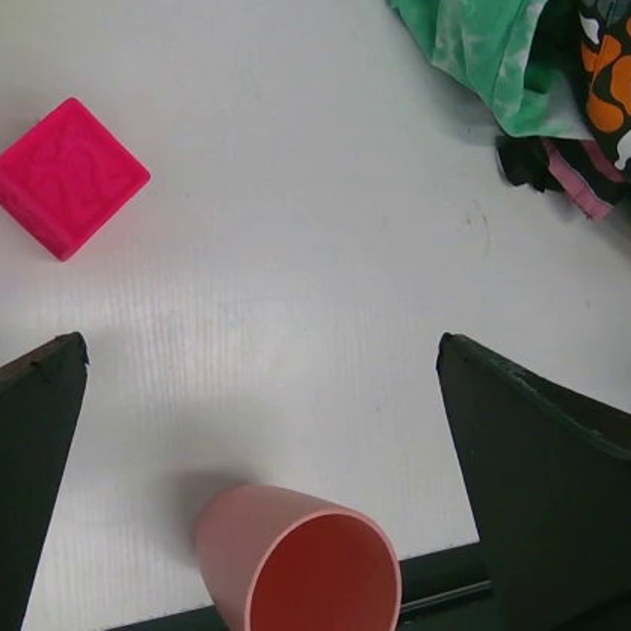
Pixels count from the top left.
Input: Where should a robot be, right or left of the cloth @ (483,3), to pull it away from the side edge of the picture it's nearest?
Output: Left.
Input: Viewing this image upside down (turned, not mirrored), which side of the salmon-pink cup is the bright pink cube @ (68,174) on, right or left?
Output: Right.
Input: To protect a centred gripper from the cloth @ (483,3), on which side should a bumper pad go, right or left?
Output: Right.
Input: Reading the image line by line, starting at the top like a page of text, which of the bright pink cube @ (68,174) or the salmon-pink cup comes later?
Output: The salmon-pink cup.
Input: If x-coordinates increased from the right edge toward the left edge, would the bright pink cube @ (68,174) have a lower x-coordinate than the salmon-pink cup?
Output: No.
